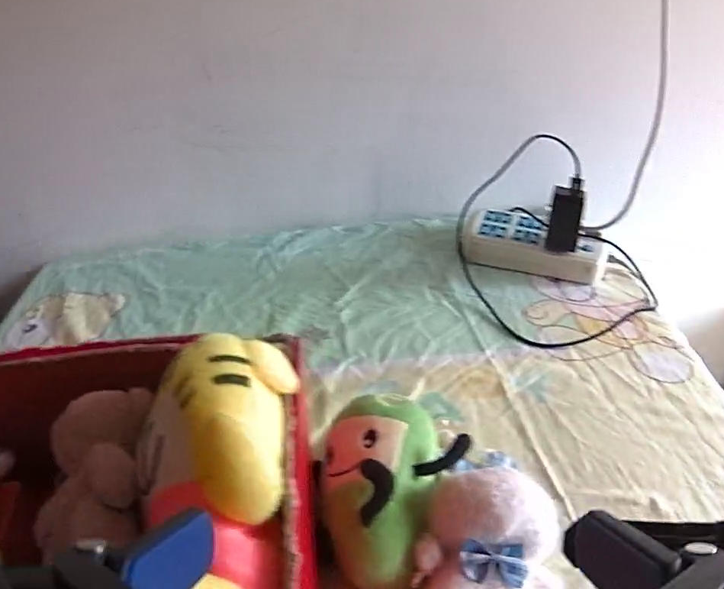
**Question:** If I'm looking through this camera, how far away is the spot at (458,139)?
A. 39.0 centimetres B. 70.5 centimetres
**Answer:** B. 70.5 centimetres

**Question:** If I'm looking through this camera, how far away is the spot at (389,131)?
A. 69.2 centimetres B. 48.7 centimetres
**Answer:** A. 69.2 centimetres

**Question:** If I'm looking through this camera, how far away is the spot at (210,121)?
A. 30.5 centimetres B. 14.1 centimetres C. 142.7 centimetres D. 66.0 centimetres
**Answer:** D. 66.0 centimetres

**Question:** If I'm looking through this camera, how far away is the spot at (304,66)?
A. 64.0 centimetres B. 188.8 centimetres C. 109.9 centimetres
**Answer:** A. 64.0 centimetres

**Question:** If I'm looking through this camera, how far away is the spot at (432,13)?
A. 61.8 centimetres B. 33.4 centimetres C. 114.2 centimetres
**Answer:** A. 61.8 centimetres

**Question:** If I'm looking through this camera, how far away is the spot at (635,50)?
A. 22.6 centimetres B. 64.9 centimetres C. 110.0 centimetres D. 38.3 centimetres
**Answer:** B. 64.9 centimetres

